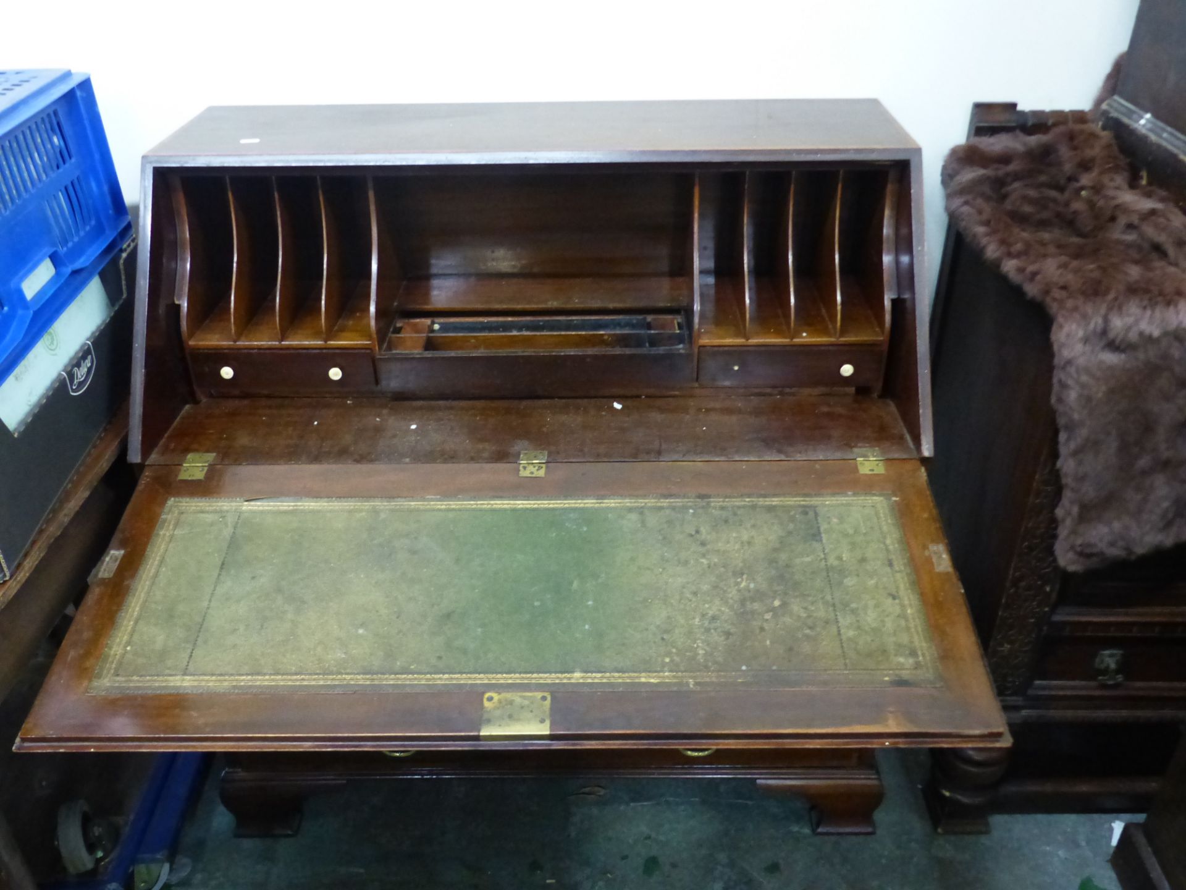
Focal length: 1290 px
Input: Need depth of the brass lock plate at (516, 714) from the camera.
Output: 1.19 meters
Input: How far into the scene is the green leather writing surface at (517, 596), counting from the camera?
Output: 1.28 meters
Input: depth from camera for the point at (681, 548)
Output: 1.32 meters
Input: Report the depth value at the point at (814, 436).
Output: 1.44 meters
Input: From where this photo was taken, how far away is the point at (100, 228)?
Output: 1.53 meters
